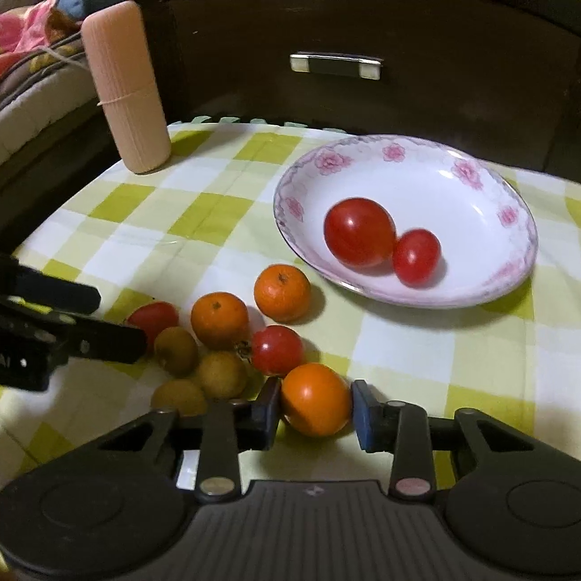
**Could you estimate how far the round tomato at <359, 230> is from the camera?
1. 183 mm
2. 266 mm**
1

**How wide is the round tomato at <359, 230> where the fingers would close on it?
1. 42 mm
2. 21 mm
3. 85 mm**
1

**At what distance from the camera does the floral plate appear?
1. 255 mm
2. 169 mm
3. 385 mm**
1

